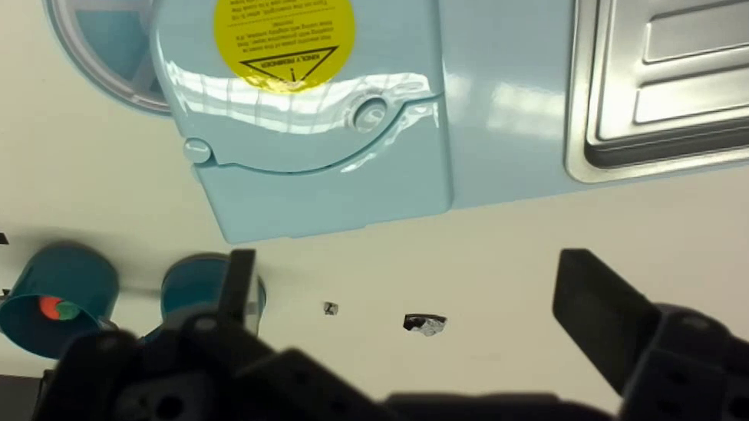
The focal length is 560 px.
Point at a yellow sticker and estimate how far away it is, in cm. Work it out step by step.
Position in the image: (283, 14)
Edge pixels: (214, 25), (354, 25)
Apparent span = 354 − 214 = 140 px
Physical span ≈ 6.4 cm
Depth = focal length × physical span ÷ apparent span = 560 × 6.4 ÷ 140 = 25.6 cm
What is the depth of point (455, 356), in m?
0.74
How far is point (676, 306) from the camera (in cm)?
66.2
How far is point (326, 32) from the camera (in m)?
0.26
